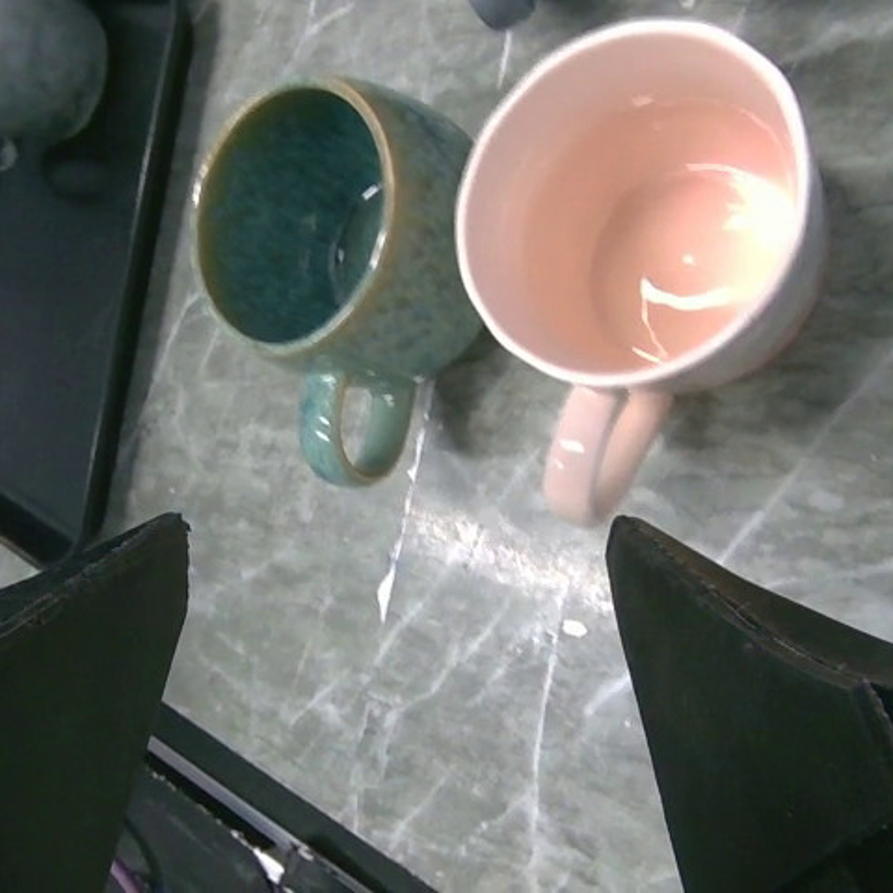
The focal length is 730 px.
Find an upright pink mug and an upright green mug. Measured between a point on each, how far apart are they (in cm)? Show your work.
Upright pink mug: at (642, 196), depth ≈ 25.2 cm
Upright green mug: at (317, 214), depth ≈ 30.5 cm
Gap across the image ≈ 12.1 cm
Depth gap = 30.5 − 25.2 = 5.3 cm
Total distance = √(gap across the image² + depth gap²) = √(12.1² + 5.3²) = 13.2 cm
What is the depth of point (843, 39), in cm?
22.7
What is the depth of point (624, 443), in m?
0.206
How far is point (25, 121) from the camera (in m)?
0.421
